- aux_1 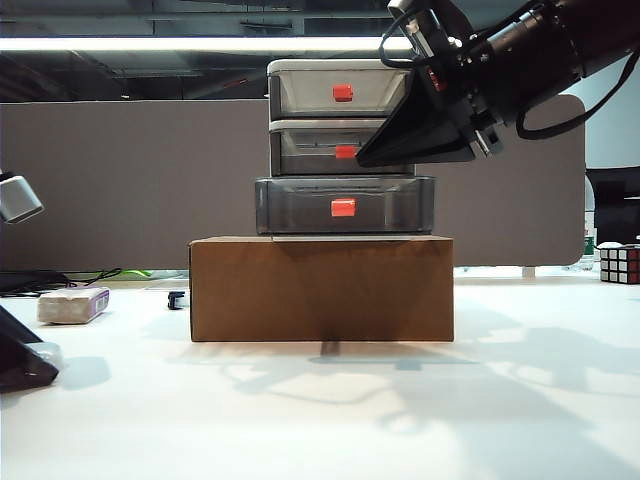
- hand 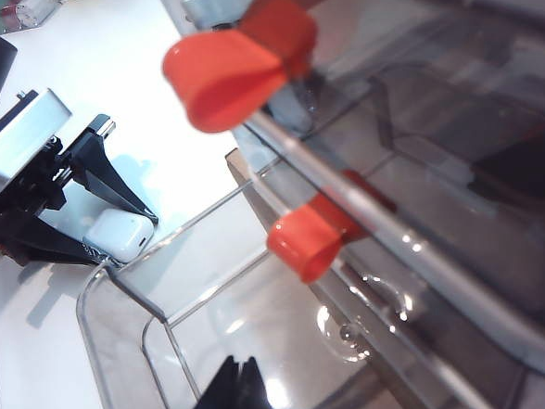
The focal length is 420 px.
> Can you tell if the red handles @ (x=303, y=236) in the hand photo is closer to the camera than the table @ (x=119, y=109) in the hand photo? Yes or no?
yes
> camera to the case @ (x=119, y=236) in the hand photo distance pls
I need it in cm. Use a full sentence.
The camera sees the case @ (x=119, y=236) in the hand photo at a depth of 34.7 cm.
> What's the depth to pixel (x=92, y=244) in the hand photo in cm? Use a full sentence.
The range from the camera to pixel (x=92, y=244) in the hand photo is 34.7 cm.
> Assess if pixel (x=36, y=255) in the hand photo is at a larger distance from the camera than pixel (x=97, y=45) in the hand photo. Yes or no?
no
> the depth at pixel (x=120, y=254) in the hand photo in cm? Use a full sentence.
Looking through the camera, pixel (x=120, y=254) in the hand photo is about 34.1 cm away.
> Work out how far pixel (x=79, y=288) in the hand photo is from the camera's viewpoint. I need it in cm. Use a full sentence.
The depth at pixel (x=79, y=288) in the hand photo is 35.7 cm.
